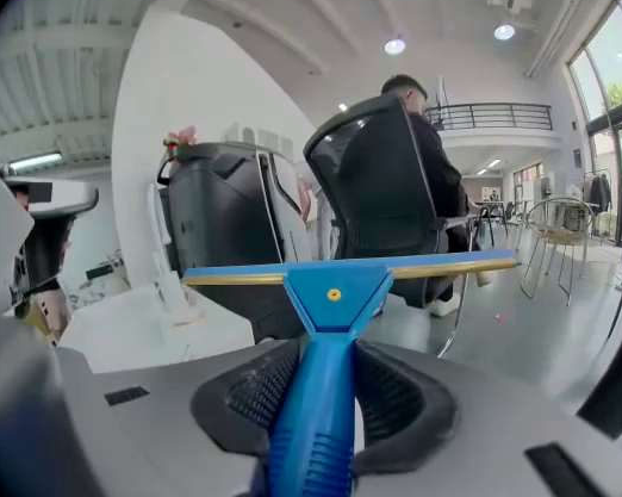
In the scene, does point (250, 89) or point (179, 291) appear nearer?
point (179, 291)

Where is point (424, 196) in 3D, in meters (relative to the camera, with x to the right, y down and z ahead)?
(0.310, -0.146, 0.431)

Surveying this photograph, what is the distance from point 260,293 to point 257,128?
2.310 m

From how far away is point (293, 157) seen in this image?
2883 millimetres

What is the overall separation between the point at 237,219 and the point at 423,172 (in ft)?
2.389

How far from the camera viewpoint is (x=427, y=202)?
1.428 feet

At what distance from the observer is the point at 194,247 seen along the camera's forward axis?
2.373ft

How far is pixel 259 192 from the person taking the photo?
2.767ft

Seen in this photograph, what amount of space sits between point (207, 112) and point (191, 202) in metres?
1.964

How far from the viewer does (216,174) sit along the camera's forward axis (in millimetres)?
687

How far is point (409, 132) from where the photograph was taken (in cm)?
35.8

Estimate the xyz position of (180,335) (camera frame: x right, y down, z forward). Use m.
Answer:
(-0.283, 0.185, 0.322)

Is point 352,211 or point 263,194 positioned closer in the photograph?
point 352,211

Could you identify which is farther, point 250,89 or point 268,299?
point 250,89

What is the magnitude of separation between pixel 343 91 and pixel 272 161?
5.856 m

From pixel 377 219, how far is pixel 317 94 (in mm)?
6244

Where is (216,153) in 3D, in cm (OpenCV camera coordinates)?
(-40.3, -40.0, 67.0)

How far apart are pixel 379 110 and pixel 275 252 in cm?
75.9

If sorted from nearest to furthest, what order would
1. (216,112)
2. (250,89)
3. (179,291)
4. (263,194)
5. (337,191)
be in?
(179,291) → (337,191) → (263,194) → (216,112) → (250,89)

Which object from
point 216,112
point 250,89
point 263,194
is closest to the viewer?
point 263,194

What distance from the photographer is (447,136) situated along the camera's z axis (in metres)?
3.894

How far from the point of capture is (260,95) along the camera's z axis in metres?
2.298

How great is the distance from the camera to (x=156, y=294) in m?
0.418
